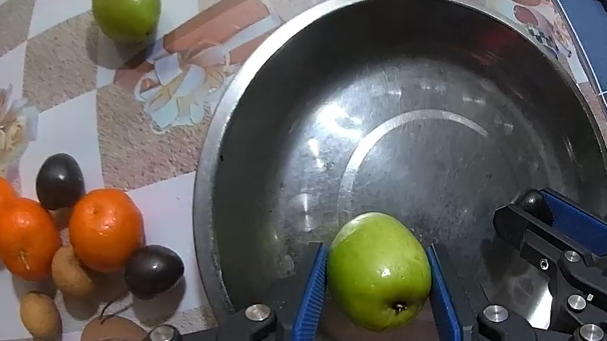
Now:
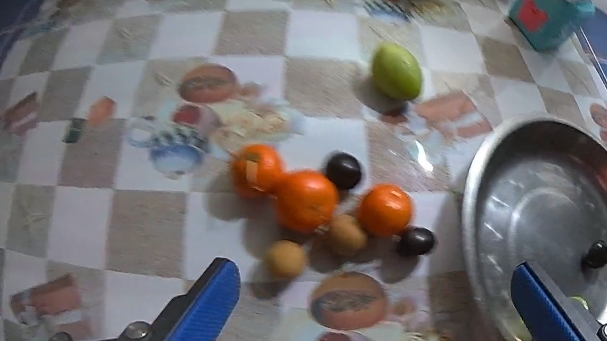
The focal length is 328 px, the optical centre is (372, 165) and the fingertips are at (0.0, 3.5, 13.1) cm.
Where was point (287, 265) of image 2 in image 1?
[32, 323]
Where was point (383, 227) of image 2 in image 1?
[93, 260]
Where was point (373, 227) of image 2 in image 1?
[86, 261]
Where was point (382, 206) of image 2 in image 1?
[85, 229]
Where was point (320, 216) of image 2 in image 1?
[27, 263]
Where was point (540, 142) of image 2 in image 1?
[388, 37]
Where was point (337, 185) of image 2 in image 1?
[49, 208]
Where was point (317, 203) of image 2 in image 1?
[24, 245]
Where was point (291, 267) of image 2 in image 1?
[36, 324]
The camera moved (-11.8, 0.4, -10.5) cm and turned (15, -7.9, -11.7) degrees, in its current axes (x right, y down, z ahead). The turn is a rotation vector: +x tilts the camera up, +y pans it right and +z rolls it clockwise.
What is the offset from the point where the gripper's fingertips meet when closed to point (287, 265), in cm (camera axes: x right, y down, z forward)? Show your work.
Match in image 1: (32, 323)
Lens distortion: too large to triangulate
Depth ≈ 18.6 cm
Right of the camera ≈ -5.1 cm
Down from the camera ≈ 6.0 cm
Offset = (right, down, depth) - fingertips = (-5.1, 6.0, 18.6) - (0.0, 3.5, 13.1) = (-5.1, 2.5, 5.5) cm
Would closing now pinch that exact spot? no
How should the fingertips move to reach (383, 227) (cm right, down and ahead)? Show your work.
Match in image 1: (93, 260)
Lens distortion: too large to triangulate
Depth ≈ 20.6 cm
Right of the camera = (x - centre x) * depth / focal length = (383 - 372) * 20.6 / 328 = 0.7 cm
Down from the camera = (y - centre y) * depth / focal length = (227 - 165) * 20.6 / 328 = 3.9 cm
Offset = (right, down, depth) - fingertips = (0.7, 3.9, 20.6) - (0.0, 3.5, 13.1) = (0.7, 0.4, 7.5) cm
Would closing now pinch that exact spot? no
